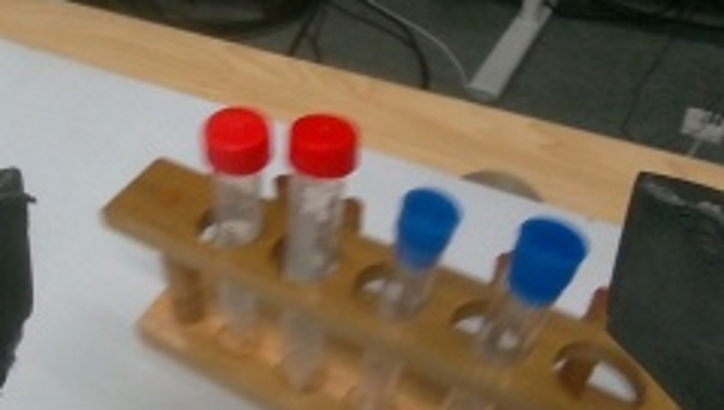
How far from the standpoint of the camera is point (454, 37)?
170.9 cm

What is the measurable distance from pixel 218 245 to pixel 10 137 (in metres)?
0.247

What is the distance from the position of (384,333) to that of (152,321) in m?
0.126

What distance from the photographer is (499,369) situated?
0.190 meters

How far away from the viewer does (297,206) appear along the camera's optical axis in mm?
198

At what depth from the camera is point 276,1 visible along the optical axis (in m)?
1.692

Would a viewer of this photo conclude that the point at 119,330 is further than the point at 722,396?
Yes

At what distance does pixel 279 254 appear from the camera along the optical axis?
22.0cm

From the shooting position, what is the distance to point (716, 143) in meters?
1.414

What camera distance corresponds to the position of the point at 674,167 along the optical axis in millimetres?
416

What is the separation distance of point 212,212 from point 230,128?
51 mm

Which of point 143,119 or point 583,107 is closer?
point 143,119

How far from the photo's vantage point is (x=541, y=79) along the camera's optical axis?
5.099 feet

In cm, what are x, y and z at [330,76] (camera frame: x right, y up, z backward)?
(-2.4, 9.4, -47.8)

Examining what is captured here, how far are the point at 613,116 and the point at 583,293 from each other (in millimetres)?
1244

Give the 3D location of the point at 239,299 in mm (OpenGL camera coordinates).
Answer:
(-47, -36, -246)

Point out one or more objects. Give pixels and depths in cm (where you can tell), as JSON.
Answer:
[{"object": "wooden rack", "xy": [460, 408]}, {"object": "capped tubes", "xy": [426, 227], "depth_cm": 17.8}]

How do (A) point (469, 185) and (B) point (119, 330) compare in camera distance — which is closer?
(B) point (119, 330)
